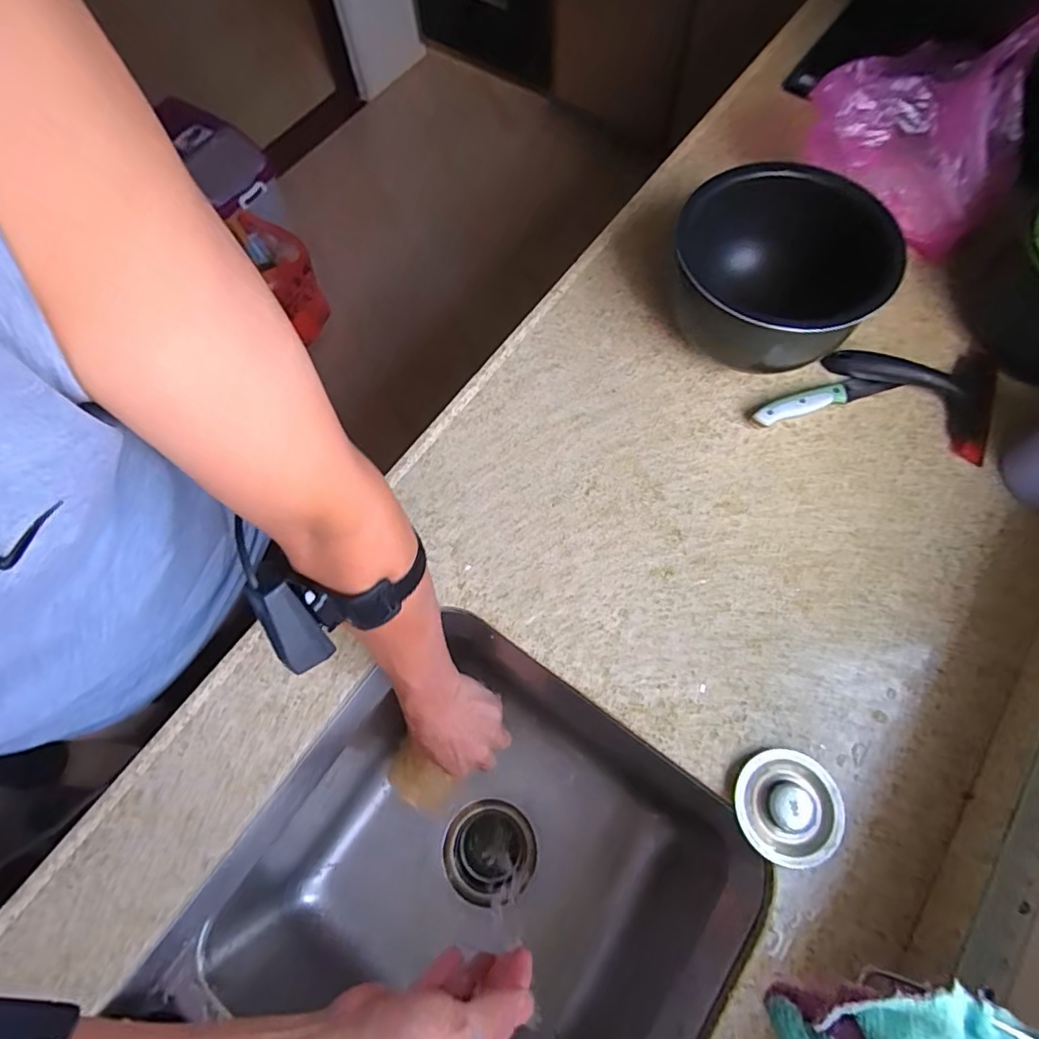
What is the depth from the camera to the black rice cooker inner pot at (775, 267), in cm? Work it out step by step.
Edge pixels: (673, 267), (906, 267)
True size across the view ≈ 23.9 cm
Size in pixels = 906 - 673 = 233 px
Focal length ≈ 540 px
Depth = focal length * true size / size in pixels = 540 * 23.9 / 233 = 55.4 cm
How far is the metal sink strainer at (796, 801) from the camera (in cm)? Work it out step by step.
Edge pixels: (790, 749), (790, 870)
True size across the view ≈ 9.7 cm
Size in pixels = 870 - 749 = 121 px
Depth = focal length * true size / size in pixels = 540 * 9.7 / 121 = 43.3 cm
